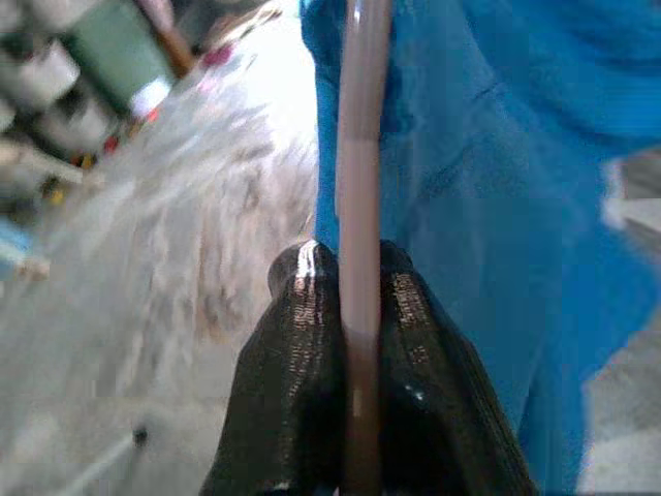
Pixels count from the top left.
1. which is nearer, the point at (x=639, y=432) or the point at (x=275, y=279)
The point at (x=275, y=279)
2. Let me know the depth of the point at (x=285, y=267). (Unit: millimeters) A rough figure will do.
76 mm
3. Camera distance of the point at (x=198, y=323) (millimeters)? A rough figure will do.
1153 mm
4. I'd like the distance from the camera to the point at (x=350, y=132). (Unit: millimeters) A rough figure will do.
71 mm
5. Give me the depth of the point at (x=365, y=379). (Unit: millimeters) A rough figure will do.
64 mm
6. need distance the point at (x=275, y=279) to the point at (x=365, y=379)
(Unit: millimeters) A rough figure will do.
24 mm
7. How much is the distance from the point at (x=639, y=432) to the point at (x=353, y=17) (millimeters)? A rough figure will do.
870 mm
8. Find the real distance, not the image one, between the point at (x=198, y=323) and the point at (x=285, y=267). (Unit: millimeters) A rough figure will do.
1155 mm
